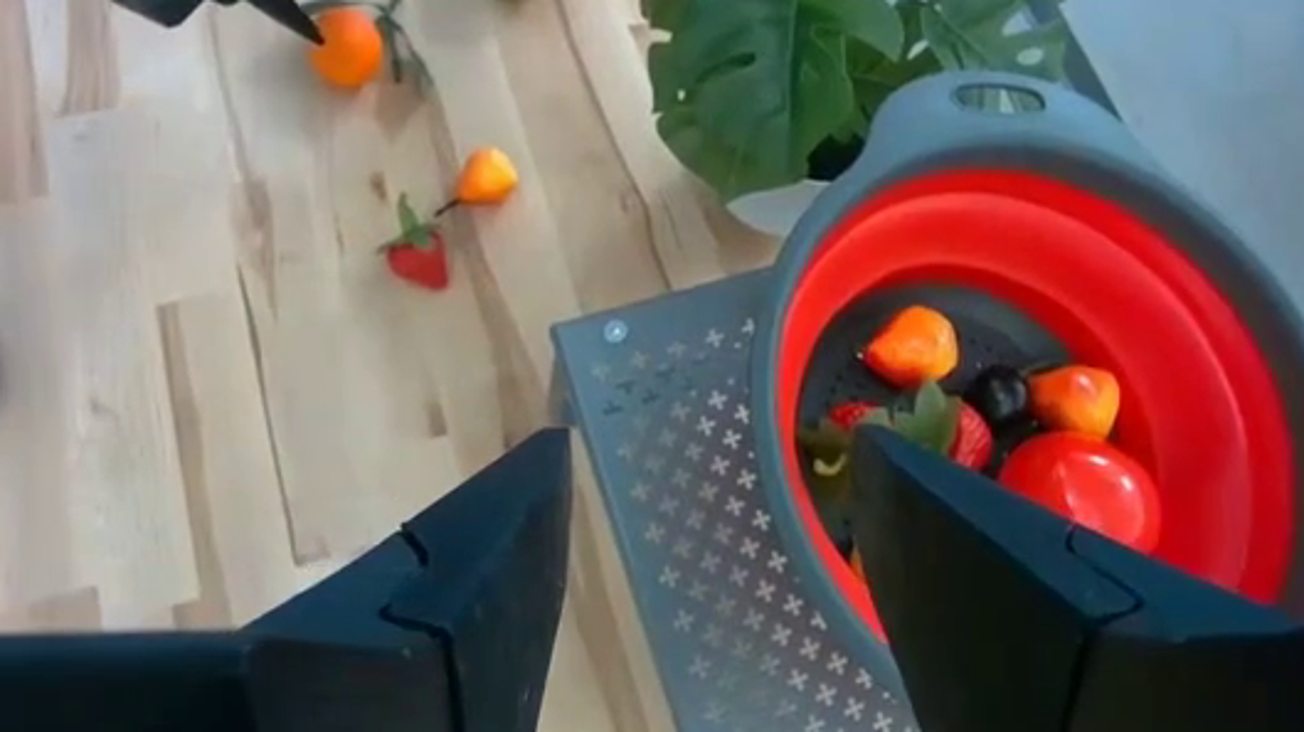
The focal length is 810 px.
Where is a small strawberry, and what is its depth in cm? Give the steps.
Pixel: (417, 252)
Endpoints: (392, 271), (435, 230)
Span in pixels = √((435 − 392)² + (271 − 230)²) = 59 px
Real span ≈ 3.2 cm
Depth = focal length × real span / span in pixels = 810 × 3.2 / 59 = 43.9 cm
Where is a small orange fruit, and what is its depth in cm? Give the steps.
Pixel: (346, 57)
Endpoints: (347, 8), (347, 87)
Span in pixels = 87 − 8 = 79 px
Real span ≈ 4.4 cm
Depth = focal length × real span / span in pixels = 810 × 4.4 / 79 = 45.1 cm
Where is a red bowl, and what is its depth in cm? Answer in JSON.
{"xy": [997, 230], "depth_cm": 29.9}
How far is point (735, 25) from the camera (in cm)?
31.0
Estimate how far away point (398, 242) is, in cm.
43.6
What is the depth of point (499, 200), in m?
0.466
